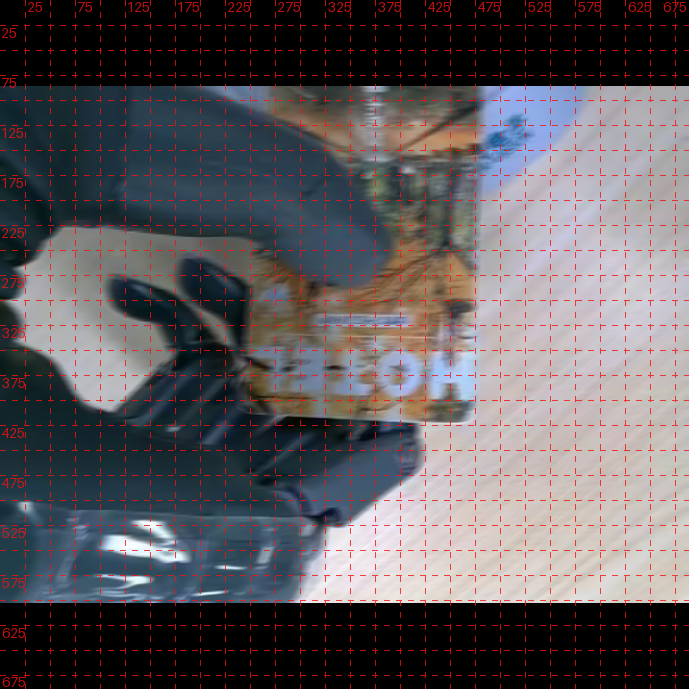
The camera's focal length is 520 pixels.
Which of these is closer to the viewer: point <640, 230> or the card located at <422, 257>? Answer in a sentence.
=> The card located at <422, 257> is nearer.
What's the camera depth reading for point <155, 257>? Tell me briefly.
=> 18.9 centimetres, roughly.
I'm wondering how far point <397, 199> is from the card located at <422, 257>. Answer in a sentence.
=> That's roughly 1.6 centimetres.
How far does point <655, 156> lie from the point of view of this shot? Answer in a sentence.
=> That's 16.5 centimetres.
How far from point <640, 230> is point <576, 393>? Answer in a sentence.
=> It's about 6.1 centimetres.
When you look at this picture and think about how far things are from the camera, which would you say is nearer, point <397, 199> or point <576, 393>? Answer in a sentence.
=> The closer one is point <397, 199>.
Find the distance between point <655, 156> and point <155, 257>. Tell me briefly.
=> approx 17.4 centimetres
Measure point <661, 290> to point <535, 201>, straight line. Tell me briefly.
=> Around 5.7 centimetres.
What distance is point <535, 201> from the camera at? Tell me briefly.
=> Approximately 16.6 centimetres.
